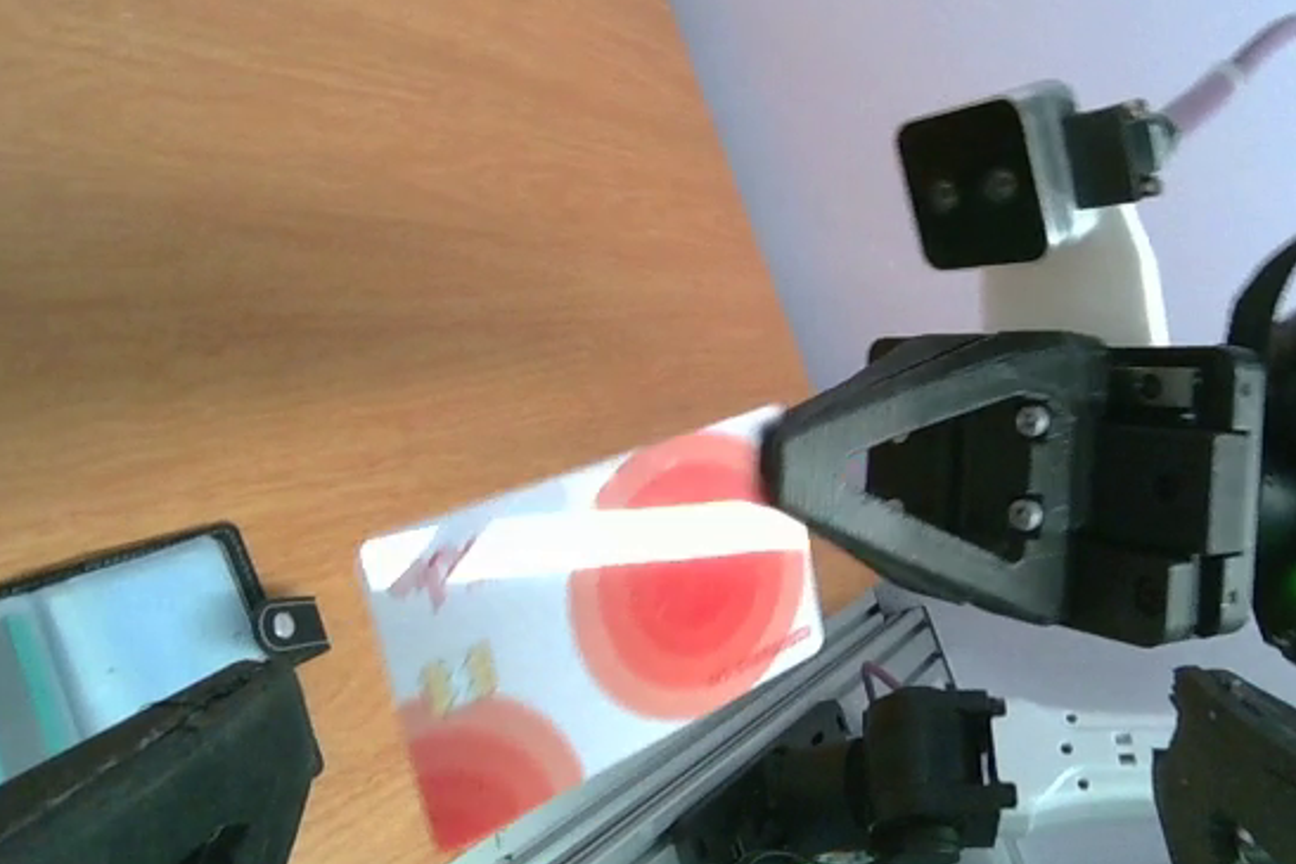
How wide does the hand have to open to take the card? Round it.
0.05 m

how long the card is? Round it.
0.08 m

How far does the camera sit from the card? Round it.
0.16 m

